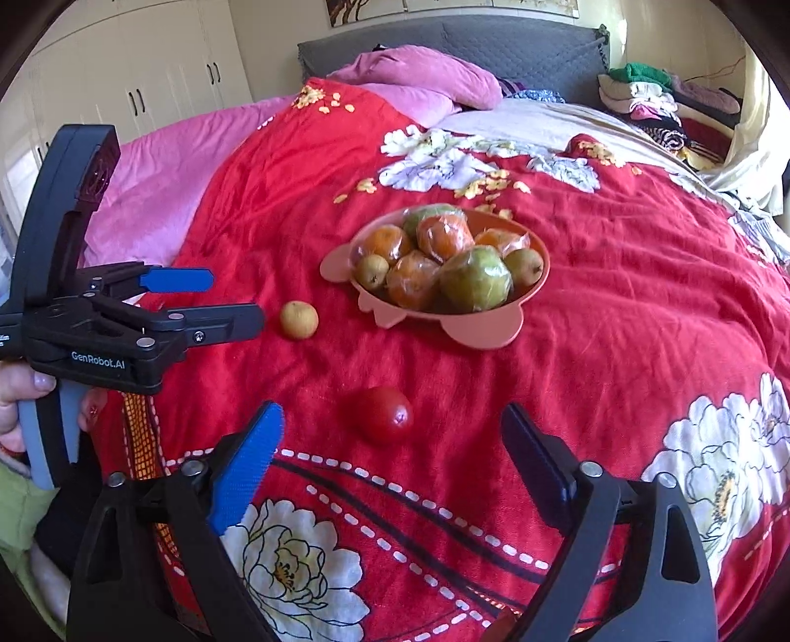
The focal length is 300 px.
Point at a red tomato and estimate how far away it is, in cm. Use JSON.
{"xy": [382, 414], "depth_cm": 14.1}
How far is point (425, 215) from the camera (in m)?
0.226
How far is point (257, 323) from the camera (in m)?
0.141
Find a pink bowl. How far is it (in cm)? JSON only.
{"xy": [487, 336], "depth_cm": 15.8}
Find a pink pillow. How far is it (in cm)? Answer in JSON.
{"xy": [420, 79], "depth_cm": 67.7}
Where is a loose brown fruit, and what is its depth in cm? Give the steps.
Location: (298, 320)
Endpoints: (299, 300), (299, 340)
Span in pixels = 340 - 300 = 40 px
Real span ≈ 2.7 cm
Distance = focal length · real span / span in pixels = 300 · 2.7 / 40 = 20.2 cm
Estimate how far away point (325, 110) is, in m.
0.391
